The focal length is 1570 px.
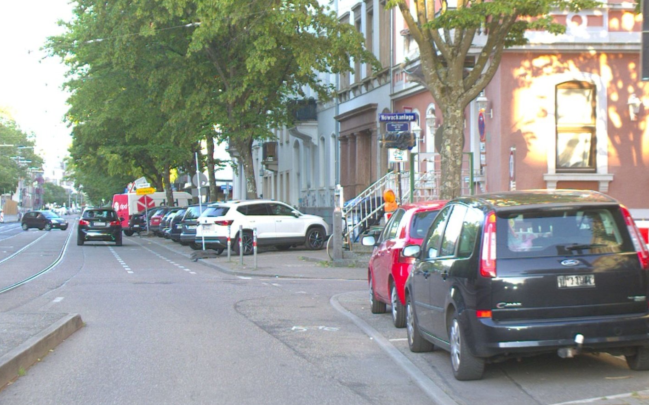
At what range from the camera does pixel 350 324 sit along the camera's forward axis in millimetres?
20154

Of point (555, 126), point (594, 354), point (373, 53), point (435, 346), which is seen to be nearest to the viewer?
point (594, 354)

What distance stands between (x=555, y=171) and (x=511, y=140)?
1191mm

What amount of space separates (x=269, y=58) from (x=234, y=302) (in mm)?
20940

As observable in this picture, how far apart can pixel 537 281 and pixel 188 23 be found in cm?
4207

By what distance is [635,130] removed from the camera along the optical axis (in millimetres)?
35140

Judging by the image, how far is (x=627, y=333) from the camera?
42.7 feet

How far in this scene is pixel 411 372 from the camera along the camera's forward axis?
1475 cm

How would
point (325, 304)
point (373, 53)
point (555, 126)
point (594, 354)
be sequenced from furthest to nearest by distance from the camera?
point (373, 53)
point (555, 126)
point (325, 304)
point (594, 354)

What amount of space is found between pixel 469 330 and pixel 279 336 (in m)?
5.23

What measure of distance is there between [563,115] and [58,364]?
2193 cm

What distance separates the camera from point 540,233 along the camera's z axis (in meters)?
13.0

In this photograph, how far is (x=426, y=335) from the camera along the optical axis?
52.0ft

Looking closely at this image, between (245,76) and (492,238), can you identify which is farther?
(245,76)

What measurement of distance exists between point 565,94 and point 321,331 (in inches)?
681

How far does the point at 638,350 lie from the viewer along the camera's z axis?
1313 centimetres

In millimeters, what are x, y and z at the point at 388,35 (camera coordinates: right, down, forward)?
(2221, -5792, 55138)

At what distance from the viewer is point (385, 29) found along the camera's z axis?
55272mm

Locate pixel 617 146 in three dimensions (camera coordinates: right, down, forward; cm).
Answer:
(650, -124, 3506)

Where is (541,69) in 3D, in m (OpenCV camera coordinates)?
(4.79, -2.92, 34.91)

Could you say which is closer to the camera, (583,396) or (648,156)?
(583,396)

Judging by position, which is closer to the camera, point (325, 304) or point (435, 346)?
point (435, 346)

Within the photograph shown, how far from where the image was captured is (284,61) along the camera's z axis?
44170 millimetres
